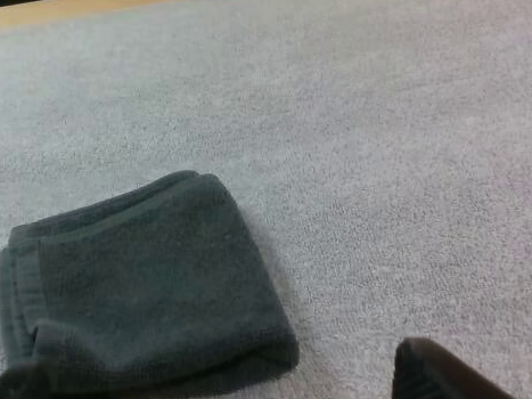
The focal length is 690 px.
### Hey, how wide's the dark grey-green terry towel @ (138, 293)?
14.6 centimeters

